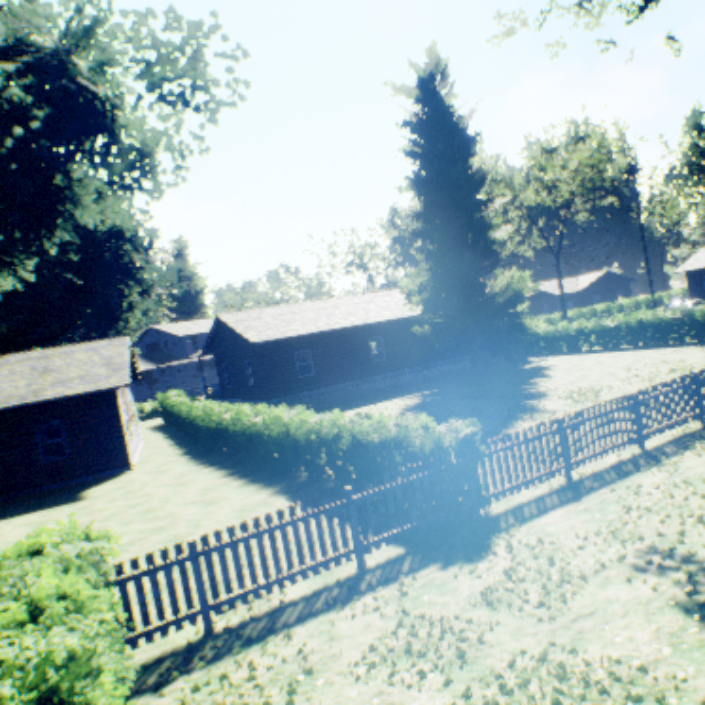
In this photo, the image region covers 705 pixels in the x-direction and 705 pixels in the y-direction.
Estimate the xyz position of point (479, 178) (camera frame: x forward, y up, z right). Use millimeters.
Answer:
(37083, 10919, 8075)

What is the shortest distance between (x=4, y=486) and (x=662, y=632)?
25591 mm

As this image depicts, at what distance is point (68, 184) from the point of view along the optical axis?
76.7 ft

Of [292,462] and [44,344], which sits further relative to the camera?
[44,344]

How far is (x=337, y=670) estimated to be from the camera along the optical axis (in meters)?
7.31

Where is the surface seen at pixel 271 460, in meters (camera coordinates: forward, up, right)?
(20.04, -3.46, -2.48)

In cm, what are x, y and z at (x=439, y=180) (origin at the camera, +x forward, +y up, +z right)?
(3605, 1040, 540)

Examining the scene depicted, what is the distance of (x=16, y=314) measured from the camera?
4687 cm

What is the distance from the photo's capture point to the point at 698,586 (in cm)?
708

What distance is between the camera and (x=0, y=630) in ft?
17.9

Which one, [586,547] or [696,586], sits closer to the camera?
[696,586]

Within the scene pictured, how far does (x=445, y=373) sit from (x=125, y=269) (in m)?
24.2

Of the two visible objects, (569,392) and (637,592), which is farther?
(569,392)

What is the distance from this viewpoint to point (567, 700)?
224 inches

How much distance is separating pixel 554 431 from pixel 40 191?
20.0m

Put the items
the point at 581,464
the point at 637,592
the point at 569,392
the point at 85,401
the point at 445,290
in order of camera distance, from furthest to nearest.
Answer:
the point at 445,290 > the point at 85,401 > the point at 569,392 > the point at 581,464 > the point at 637,592

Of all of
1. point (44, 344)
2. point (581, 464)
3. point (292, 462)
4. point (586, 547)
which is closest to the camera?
point (586, 547)

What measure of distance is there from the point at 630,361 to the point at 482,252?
11.0m

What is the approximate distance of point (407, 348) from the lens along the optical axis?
132ft

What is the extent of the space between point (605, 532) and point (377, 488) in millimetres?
3879

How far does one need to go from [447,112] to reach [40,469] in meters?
28.2

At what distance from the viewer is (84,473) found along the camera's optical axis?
26358 mm

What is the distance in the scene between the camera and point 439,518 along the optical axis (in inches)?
434
